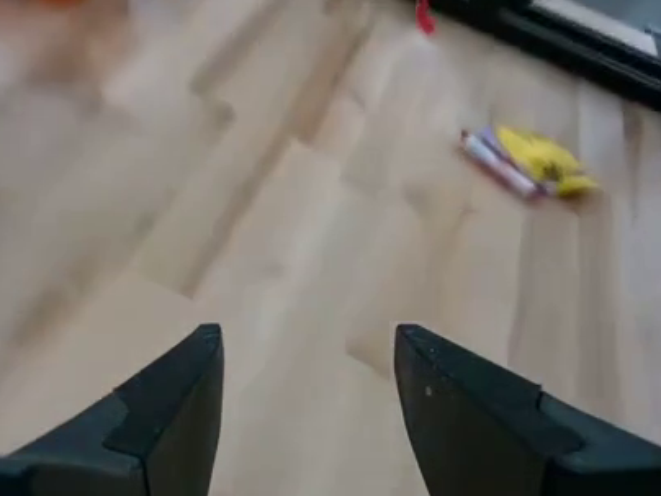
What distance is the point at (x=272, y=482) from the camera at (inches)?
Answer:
9.3 in
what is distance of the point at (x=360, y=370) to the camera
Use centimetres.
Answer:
28.6 cm
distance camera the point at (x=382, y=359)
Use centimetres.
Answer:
29.5 cm
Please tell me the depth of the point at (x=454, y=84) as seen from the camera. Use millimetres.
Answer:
495 mm
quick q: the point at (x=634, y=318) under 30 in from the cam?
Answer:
yes
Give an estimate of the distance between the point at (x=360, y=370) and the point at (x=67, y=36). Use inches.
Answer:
12.4 in
